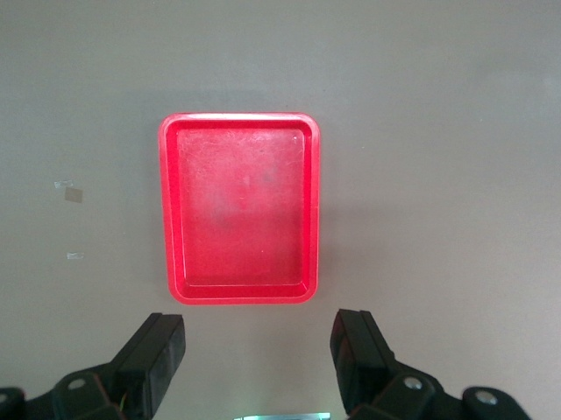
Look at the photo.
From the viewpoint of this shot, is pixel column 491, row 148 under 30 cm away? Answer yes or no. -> no
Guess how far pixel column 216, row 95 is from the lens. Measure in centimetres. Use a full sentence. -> In camera coordinates, pixel column 216, row 95 has a depth of 56.7 cm.
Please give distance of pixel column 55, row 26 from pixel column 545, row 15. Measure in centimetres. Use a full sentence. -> The actual distance between pixel column 55, row 26 and pixel column 545, row 15 is close to 79.9 cm.
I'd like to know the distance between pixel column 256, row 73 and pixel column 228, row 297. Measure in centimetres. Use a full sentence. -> The distance separating pixel column 256, row 73 and pixel column 228, row 297 is roughly 39.1 cm.
